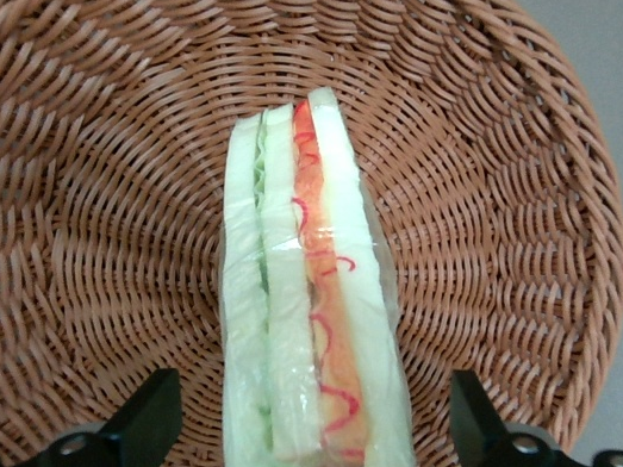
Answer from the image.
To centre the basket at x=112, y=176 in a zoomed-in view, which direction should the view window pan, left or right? left
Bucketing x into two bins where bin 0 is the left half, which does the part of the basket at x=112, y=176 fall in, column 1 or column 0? column 0
